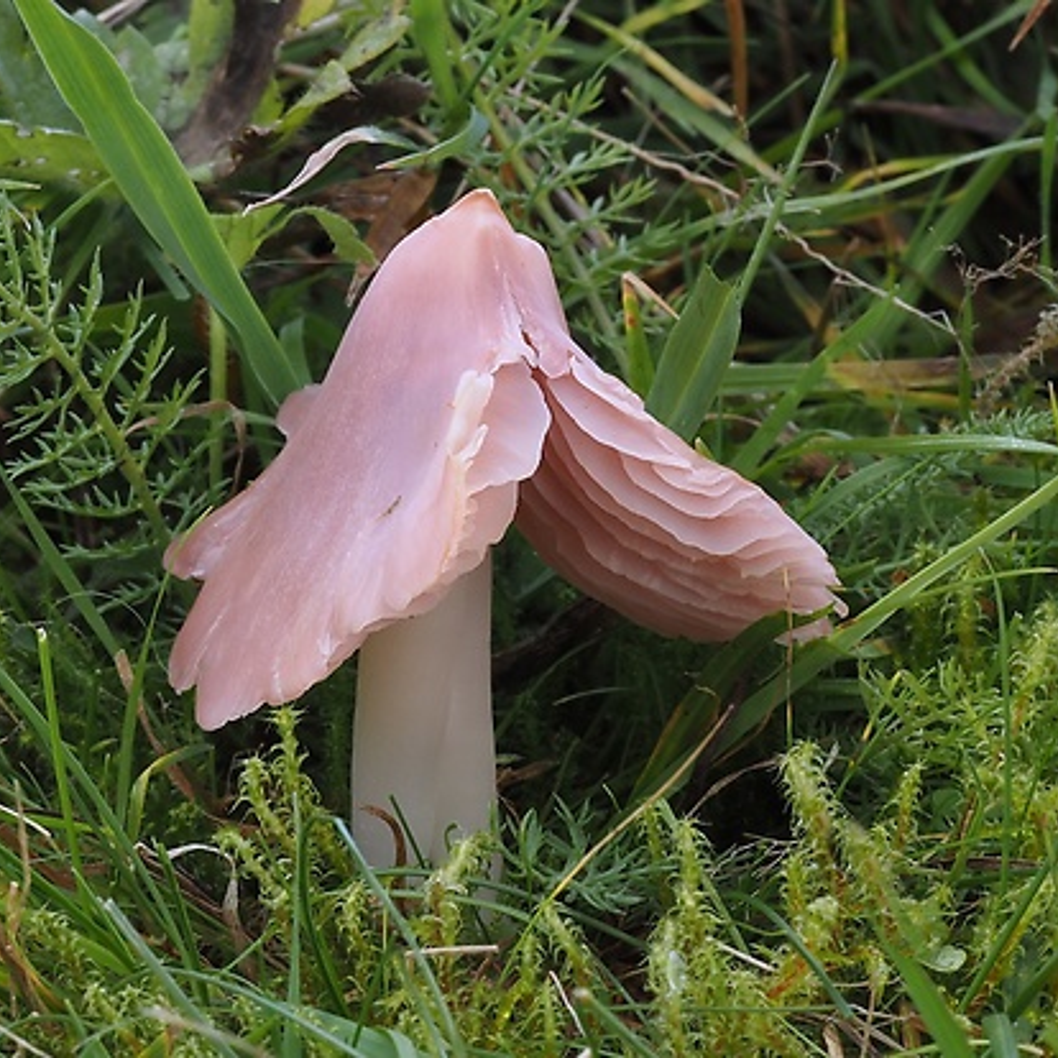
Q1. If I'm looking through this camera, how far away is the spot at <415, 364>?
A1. 0.226 m

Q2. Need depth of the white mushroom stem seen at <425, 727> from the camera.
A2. 0.237 m

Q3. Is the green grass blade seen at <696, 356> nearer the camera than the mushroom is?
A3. No

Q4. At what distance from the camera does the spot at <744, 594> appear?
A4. 0.240 m

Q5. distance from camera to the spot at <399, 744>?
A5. 0.238 m

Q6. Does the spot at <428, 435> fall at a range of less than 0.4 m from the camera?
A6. Yes

